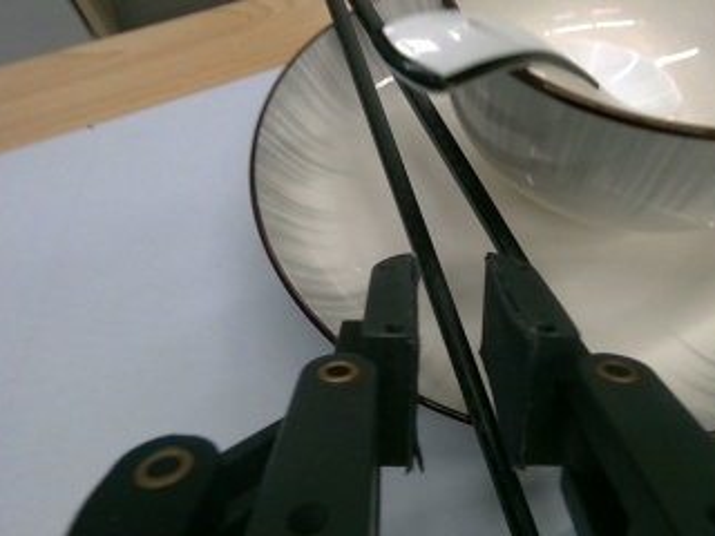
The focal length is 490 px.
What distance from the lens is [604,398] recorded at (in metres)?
0.060

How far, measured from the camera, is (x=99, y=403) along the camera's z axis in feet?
0.478

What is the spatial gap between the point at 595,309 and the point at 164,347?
12.9 cm

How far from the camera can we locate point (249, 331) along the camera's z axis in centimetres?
15.2

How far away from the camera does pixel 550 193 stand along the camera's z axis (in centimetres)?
11.5

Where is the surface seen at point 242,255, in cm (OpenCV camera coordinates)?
(-3.8, -0.4, 16.7)

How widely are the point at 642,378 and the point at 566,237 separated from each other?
9.2 centimetres

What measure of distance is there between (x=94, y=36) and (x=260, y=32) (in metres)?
1.100

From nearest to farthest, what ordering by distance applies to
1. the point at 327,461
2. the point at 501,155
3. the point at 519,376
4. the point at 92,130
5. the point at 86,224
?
1. the point at 327,461
2. the point at 519,376
3. the point at 501,155
4. the point at 86,224
5. the point at 92,130

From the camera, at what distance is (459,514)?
0.392 ft

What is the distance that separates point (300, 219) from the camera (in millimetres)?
147

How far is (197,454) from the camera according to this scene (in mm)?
61

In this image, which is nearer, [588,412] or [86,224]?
[588,412]

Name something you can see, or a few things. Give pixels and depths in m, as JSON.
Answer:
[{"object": "plate", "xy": [329, 211], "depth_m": 0.157}, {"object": "spoon", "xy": [463, 52], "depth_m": 0.077}, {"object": "chopsticks", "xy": [434, 269], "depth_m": 0.097}, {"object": "bowl", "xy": [664, 123], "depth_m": 0.084}]

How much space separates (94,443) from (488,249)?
0.126 meters

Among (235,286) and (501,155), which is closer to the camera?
(501,155)

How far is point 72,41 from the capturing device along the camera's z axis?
3.702 feet

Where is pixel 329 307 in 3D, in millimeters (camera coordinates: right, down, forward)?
(-7, 10, 125)
